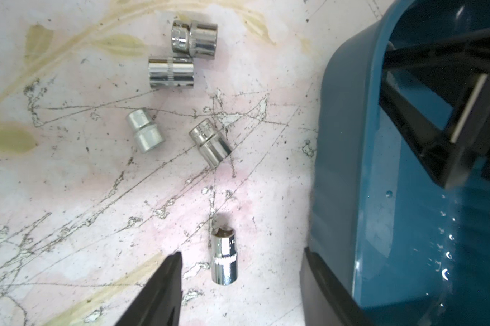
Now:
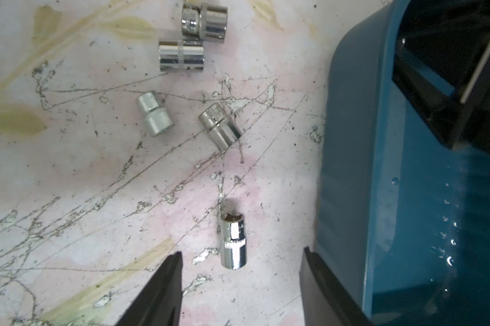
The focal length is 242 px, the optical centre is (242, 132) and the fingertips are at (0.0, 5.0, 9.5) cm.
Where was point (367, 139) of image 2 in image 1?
[355, 158]
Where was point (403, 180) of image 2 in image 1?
[399, 193]
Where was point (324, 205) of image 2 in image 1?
[315, 219]
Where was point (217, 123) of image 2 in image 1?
[207, 139]
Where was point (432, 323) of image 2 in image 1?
out of view
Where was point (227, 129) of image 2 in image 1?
[218, 145]
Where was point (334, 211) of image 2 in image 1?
[324, 226]
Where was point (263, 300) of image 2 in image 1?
[255, 314]
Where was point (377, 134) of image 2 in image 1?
[364, 155]
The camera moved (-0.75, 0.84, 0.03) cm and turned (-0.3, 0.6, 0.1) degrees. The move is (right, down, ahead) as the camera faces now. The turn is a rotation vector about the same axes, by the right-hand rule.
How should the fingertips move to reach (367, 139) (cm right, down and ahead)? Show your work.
Match in image 1: (355, 158)
Lens distortion: small
Corrected for the turn = (355, 158) rotated by (0.3, -0.6, -0.1) degrees = (352, 156)
Disparity in y = 156 - 139 = 17 px
Pixels from centre = 156 - 132 = 24 px
Depth = (focal length * move down - pixels from centre * move ahead) / disparity = (242 * 0.84 - 24 * 0.03) / 17 = (203.28 - 0.72) / 17 = 202.56 / 17 = 11.9 cm
Right of the camera = (x - centre x) * depth / focal length = (367 - 242) * 11.9 / 242 = 6.1 cm
Down from the camera = (y - centre y) * depth / focal length = (139 - 132) * 11.9 / 242 = 0.3 cm
From the fingertips = (right, down, depth) - fingertips = (6.1, 0.3, 11.9) - (0.0, 5.0, 9.5) = (6.1, -4.7, 2.4) cm
Would closing now pinch that exact spot? no
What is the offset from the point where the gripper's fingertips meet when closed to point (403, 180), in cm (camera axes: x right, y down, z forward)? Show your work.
Match in image 1: (399, 193)
Lens distortion: small, but non-square pixels can throw off triangulation
Depth ~ 20.1 cm
Right of the camera ~ 13.4 cm
Down from the camera ~ 3.8 cm
From the fingertips = (right, down, depth) - fingertips = (13.4, 3.8, 20.1) - (0.0, 5.0, 9.5) = (13.4, -1.2, 10.6) cm
Would closing now pinch that exact spot? no
